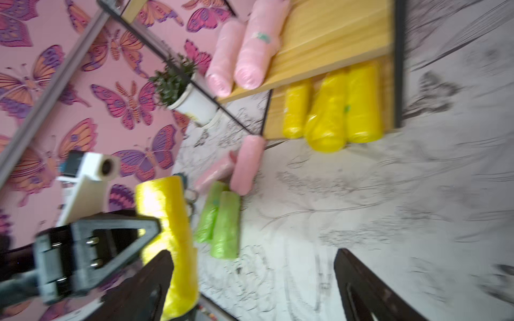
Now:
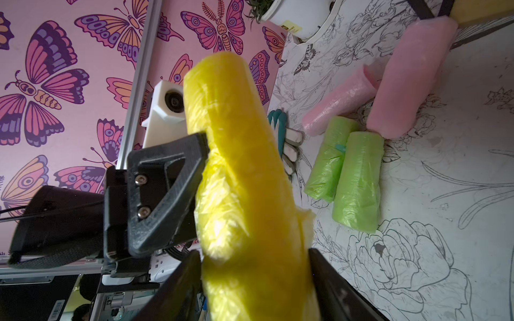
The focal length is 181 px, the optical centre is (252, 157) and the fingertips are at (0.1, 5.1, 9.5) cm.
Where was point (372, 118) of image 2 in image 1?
[232, 183]
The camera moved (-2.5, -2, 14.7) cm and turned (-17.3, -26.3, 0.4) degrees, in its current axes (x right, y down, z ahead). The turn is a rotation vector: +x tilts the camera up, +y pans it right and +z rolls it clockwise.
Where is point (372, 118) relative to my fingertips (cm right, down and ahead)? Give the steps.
Match in image 1: (232, 183)
Lens distortion: small
Corrected for the turn = (232, 183) rotated by (17.3, 26.3, -0.4) degrees = (319, 127)
Parallax in x = 319 − 372 = -53 px
Pixels from centre = 319 − 252 = 67 px
Depth = (focal length × move right − pixels from centre × move ahead) / parallax = (181 × (-2.5) − 67 × 14.7) / (-53) = (-452.5 − 984.9) / (-53) = -1437.4 / (-53) = 27.1 cm
Right of the camera ≈ 18.0 cm
Down from the camera ≈ -5.5 cm
Offset = (right, down, depth) − fingertips = (18.0, -5.5, 27.1) − (0.1, 5.1, 9.5) = (17.9, -10.6, 17.6) cm
Would the fingertips close on that exact spot? no
